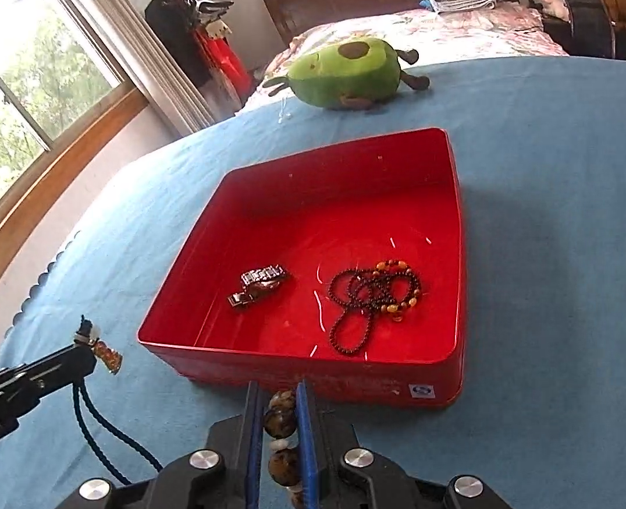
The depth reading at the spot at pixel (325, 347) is 276 mm.
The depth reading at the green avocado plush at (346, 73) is 496 mm.
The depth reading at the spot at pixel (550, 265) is 242 mm.
